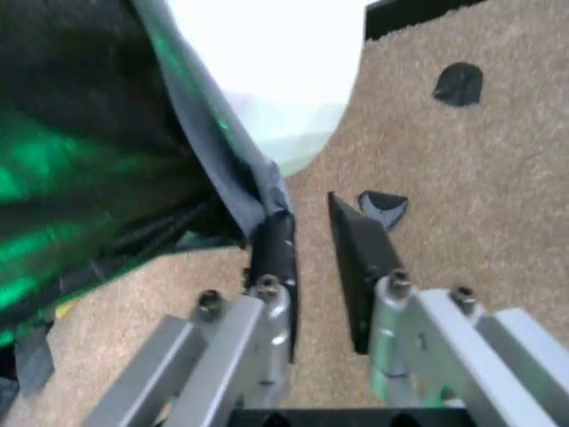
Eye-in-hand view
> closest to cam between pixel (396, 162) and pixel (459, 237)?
Pixel (459, 237).
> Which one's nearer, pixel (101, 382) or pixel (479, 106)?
Pixel (479, 106).
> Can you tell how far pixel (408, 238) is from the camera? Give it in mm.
Roughly 390mm.
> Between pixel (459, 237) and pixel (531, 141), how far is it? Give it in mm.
Roughly 132mm.
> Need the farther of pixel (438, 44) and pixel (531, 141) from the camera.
Pixel (438, 44).
